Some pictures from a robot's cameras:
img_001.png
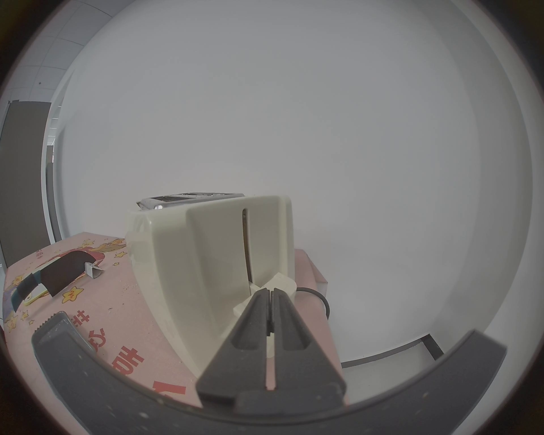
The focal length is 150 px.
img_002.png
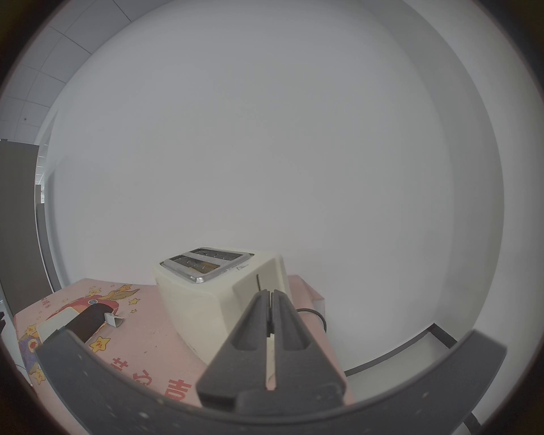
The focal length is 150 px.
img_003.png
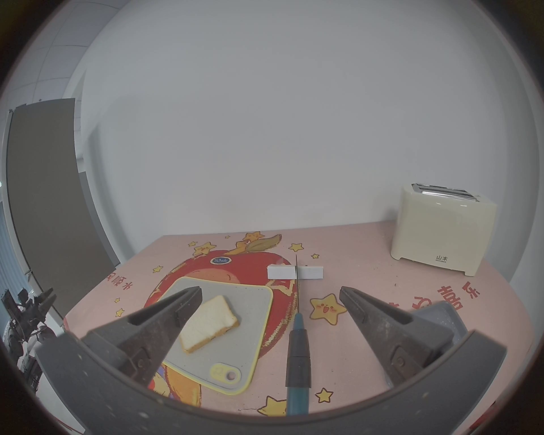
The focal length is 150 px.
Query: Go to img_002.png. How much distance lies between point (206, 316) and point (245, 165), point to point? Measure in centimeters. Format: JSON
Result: {"value_cm": 34.2}
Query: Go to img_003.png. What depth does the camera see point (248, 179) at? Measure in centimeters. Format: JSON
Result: {"value_cm": 41.1}
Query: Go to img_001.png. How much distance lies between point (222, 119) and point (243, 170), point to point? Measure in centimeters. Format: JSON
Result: {"value_cm": 13.6}
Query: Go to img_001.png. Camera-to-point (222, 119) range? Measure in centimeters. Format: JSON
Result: {"value_cm": 29.5}
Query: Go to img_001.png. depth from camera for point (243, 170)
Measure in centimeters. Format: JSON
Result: {"value_cm": 32.2}
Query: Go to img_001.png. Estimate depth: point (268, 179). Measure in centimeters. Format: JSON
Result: {"value_cm": 32.9}
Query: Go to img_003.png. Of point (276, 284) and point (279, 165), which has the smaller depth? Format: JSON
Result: {"value": "point (276, 284)"}
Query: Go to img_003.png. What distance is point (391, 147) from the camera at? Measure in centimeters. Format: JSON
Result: {"value_cm": 32.2}
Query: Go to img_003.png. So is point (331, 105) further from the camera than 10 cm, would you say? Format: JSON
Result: {"value": true}
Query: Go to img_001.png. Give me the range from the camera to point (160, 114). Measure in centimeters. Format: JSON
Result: {"value_cm": 29.0}
